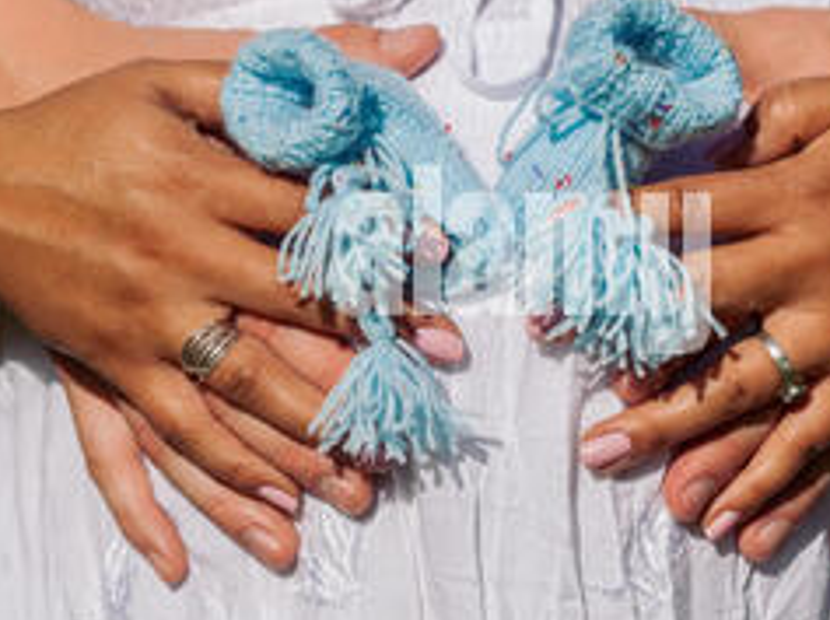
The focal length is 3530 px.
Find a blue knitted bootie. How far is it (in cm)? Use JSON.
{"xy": [358, 225], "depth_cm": 98.8}
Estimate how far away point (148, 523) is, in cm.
105.2
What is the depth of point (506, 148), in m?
1.025
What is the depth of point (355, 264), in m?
0.986
